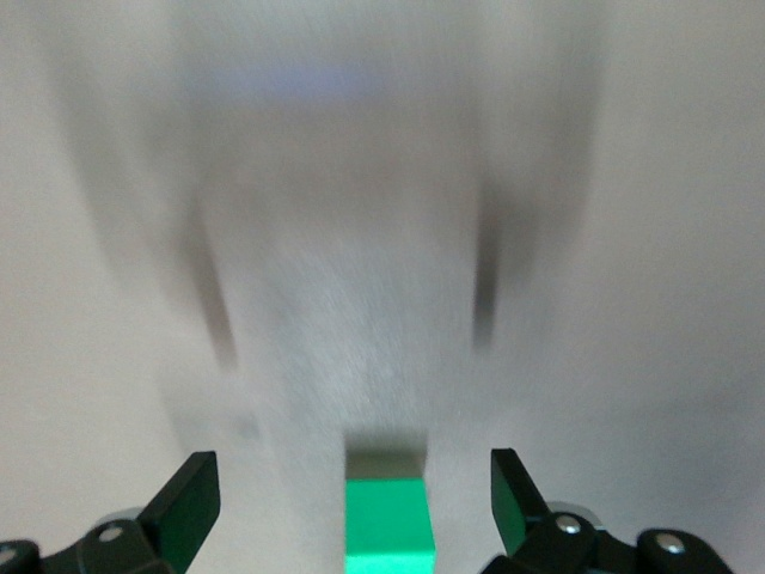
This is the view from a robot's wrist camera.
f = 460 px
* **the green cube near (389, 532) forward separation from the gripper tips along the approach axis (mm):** 18
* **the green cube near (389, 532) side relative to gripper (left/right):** right
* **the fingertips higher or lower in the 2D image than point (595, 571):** higher
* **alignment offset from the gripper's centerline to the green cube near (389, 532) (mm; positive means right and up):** 12, -42
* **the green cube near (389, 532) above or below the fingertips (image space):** below
